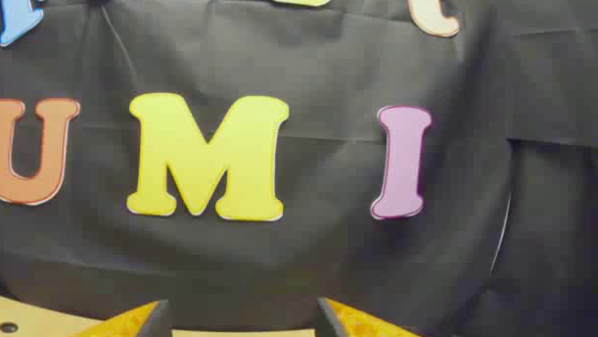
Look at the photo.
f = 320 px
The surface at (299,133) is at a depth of 712 millimeters.
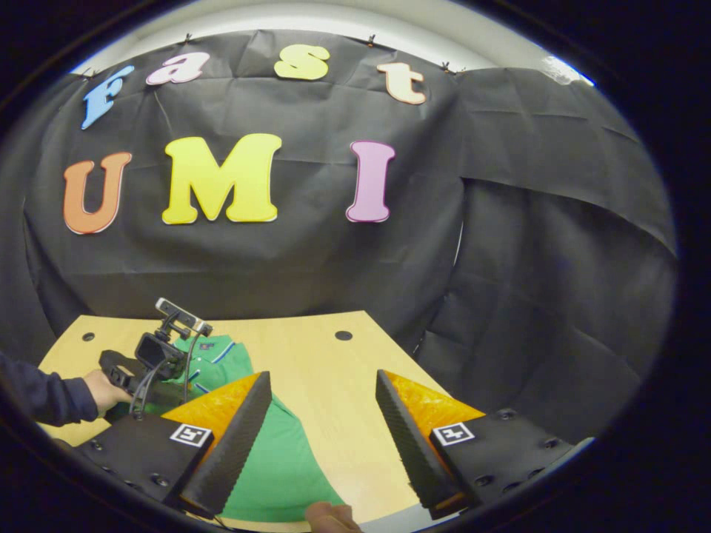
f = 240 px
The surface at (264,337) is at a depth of 631 millimeters.
